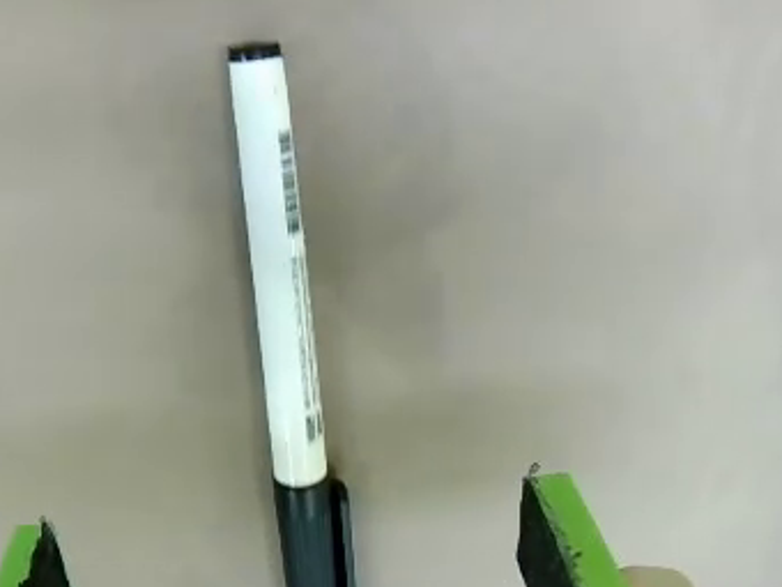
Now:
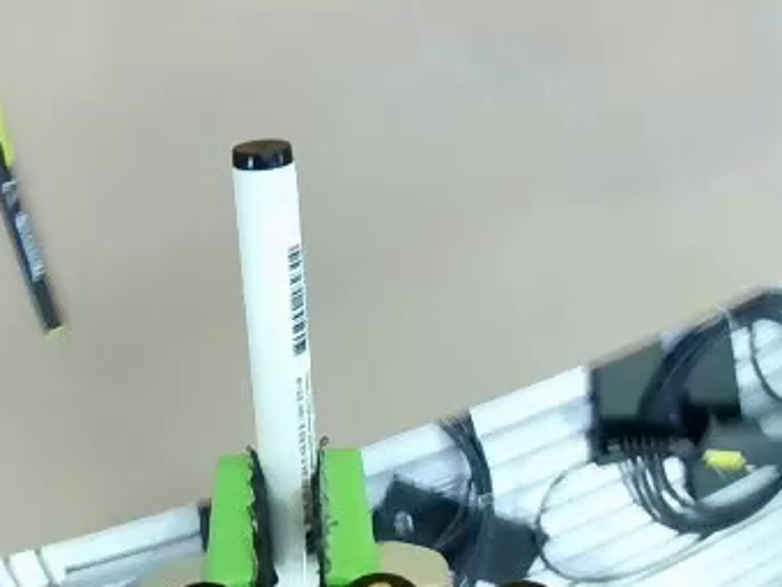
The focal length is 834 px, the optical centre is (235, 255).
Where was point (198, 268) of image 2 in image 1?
out of view
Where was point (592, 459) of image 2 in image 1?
out of view
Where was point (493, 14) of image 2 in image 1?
out of view
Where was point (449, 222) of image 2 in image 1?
out of view
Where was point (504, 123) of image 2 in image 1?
[766, 480]
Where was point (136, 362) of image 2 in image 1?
out of view
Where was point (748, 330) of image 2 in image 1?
out of view
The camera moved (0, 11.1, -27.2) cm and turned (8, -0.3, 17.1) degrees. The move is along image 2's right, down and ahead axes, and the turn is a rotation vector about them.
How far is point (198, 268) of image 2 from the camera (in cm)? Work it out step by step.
Same point in image 1: out of view, so can't triangulate
Depth ~ 45.3 cm
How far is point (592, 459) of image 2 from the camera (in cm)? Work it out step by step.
Same point in image 1: out of view, so can't triangulate
Depth ~ 63.9 cm
